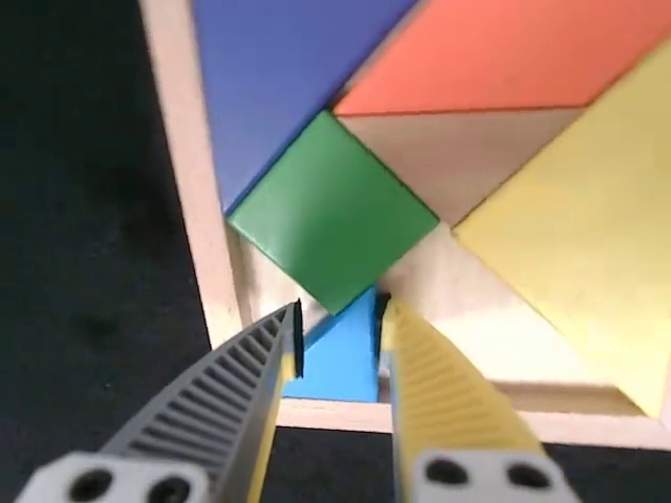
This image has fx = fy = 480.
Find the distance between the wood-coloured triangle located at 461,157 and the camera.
10.6 cm

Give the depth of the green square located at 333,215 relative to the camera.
11.3 cm

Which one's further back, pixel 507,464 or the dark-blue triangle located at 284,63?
The dark-blue triangle located at 284,63

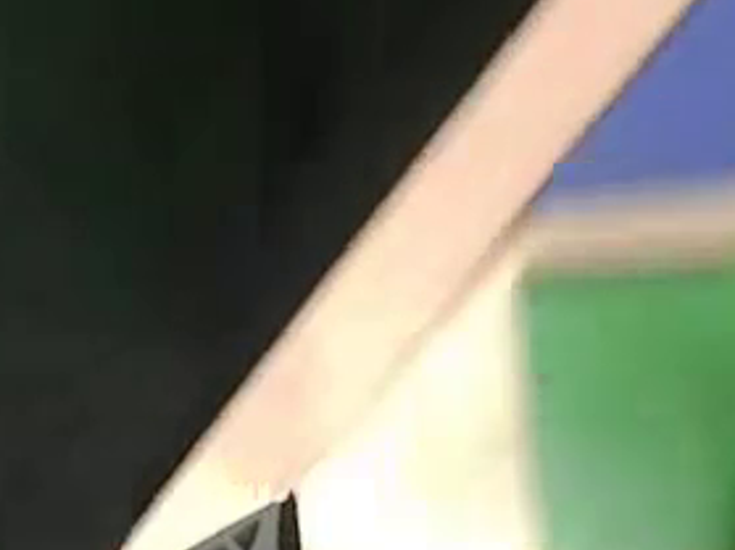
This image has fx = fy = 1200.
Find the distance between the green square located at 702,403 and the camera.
12.3 cm

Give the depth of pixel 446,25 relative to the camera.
11.5 cm

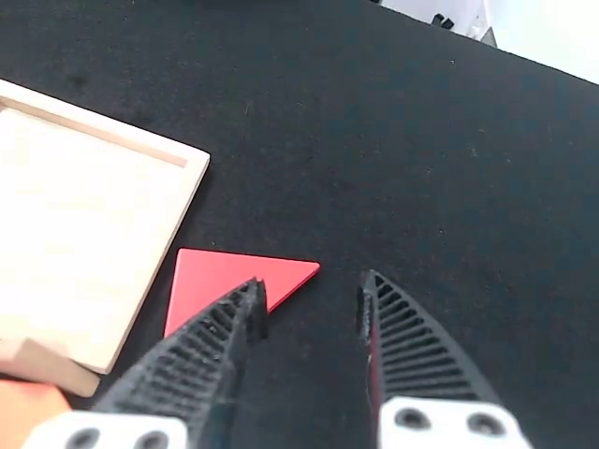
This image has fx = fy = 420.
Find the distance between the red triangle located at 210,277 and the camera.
19.0 cm

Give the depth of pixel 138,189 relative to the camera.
21.3 cm

